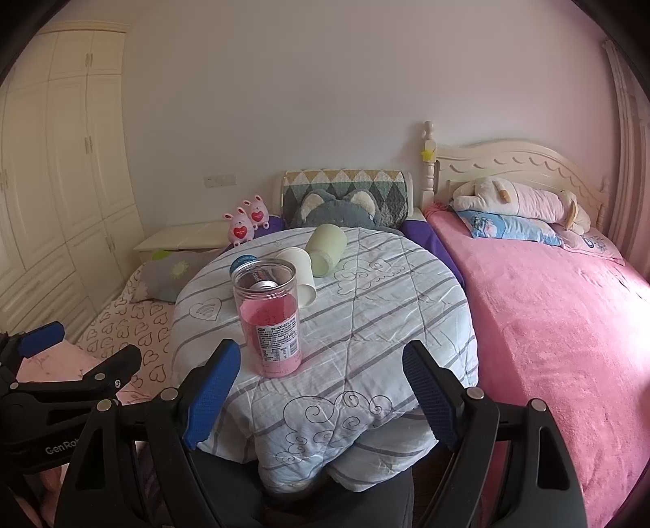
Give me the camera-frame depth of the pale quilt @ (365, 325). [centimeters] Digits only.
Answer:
35.2
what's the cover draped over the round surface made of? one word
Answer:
fabric
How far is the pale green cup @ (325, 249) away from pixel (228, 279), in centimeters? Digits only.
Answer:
20.4
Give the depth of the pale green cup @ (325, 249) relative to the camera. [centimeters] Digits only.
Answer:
45.9
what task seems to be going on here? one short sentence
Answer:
Grippers seem about to handle the jar and cups on the quilt-covered surface.
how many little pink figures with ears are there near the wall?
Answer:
two of them
